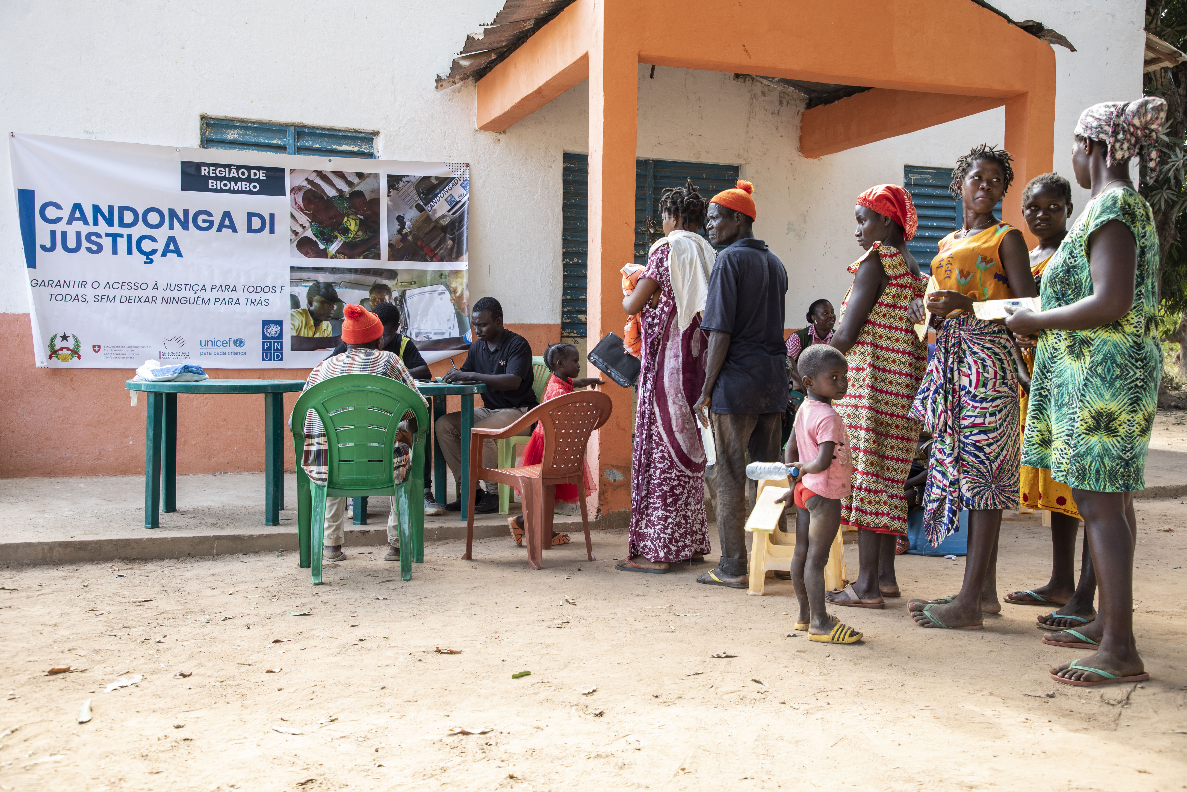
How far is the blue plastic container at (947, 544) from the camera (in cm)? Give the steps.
Endpoints: (907, 532), (967, 532)
Actual size ~ 35.0 cm
Size in pixels = 967 - 907 = 60 px
Focal length ~ 920 px
Depth = focal length * actual size / size in pixels = 920 * 35.0 / 60 = 536.7 cm
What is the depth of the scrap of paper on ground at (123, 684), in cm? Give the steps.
Endpoints: (105, 687), (142, 676)
Actual size ~ 12.7 cm
Size in pixels = sqrt((142 - 105)**2 + (687 - 676)**2) = 39 px
Depth = focal length * actual size / size in pixels = 920 * 12.7 / 39 = 299.6 cm
